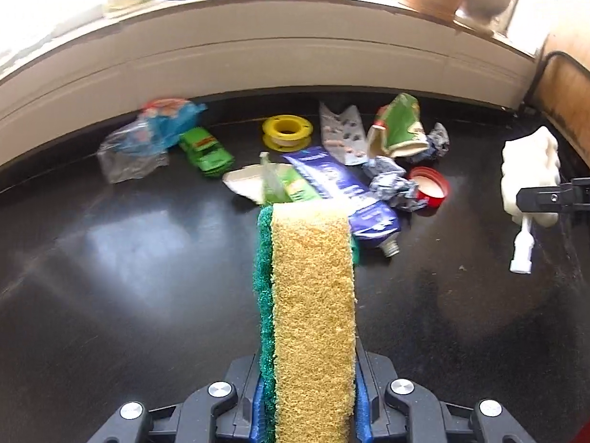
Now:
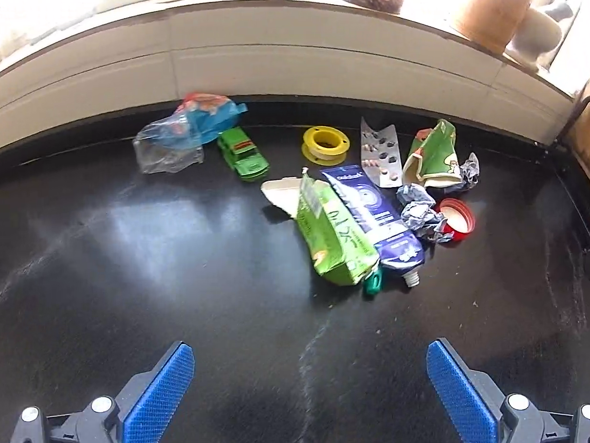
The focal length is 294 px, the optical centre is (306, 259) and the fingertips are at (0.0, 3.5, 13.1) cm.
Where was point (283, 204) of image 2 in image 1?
[248, 192]
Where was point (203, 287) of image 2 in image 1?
[177, 285]
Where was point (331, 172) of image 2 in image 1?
[293, 155]
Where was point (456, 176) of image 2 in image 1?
[422, 142]
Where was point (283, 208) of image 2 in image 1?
[248, 197]
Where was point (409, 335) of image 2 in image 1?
[395, 306]
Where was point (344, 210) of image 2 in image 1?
[310, 189]
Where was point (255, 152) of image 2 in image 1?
[216, 147]
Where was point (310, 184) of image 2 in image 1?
[272, 169]
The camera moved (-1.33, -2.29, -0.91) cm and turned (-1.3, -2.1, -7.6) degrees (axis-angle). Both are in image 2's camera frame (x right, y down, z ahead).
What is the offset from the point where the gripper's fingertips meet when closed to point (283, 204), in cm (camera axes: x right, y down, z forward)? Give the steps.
In image 1: (248, 192)
Lens distortion: small
Corrected for the turn = (248, 192) rotated by (1.3, 2.1, 7.6) degrees = (269, 179)
Parallax in y = 179 - 204 = -25 px
Pixels from centre = 179 - 259 = -80 px
Depth = (focal length * move down - pixels from centre * move ahead) / parallax = (294 * (-2.29) - (-80) * (-0.91)) / (-25) = (-673.26 - 72.8) / (-25) = -746.06 / (-25) = 29.8 cm
Right of the camera = (x - centre x) * depth / focal length = (283 - 306) * 29.8 / 294 = -2.3 cm
Down from the camera = (y - centre y) * depth / focal length = (204 - 259) * 29.8 / 294 = -5.6 cm
Offset = (right, down, depth) - fingertips = (-2.3, -5.6, 29.8) - (0.0, 3.5, 13.1) = (-2.3, -9.1, 16.7) cm
Is that point where the fingertips would close? no
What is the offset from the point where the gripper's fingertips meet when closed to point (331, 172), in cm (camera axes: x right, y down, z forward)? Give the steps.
In image 1: (293, 155)
Lens distortion: small
Corrected for the turn = (293, 155) rotated by (1.3, 2.1, 7.6) degrees = (318, 147)
Parallax in y = 147 - 172 = -25 px
Pixels from centre = 147 - 259 = -112 px
Depth = (focal length * move down - pixels from centre * move ahead) / parallax = (294 * (-2.29) - (-112) * (-0.91)) / (-25) = (-673.26 - 101.92) / (-25) = -775.18 / (-25) = 31.0 cm
Right of the camera ~ 2.7 cm
Down from the camera ~ -9.5 cm
Offset = (right, down, depth) - fingertips = (2.7, -9.5, 31.0) - (0.0, 3.5, 13.1) = (2.7, -13.0, 17.9) cm
Is that point where the fingertips would close? no
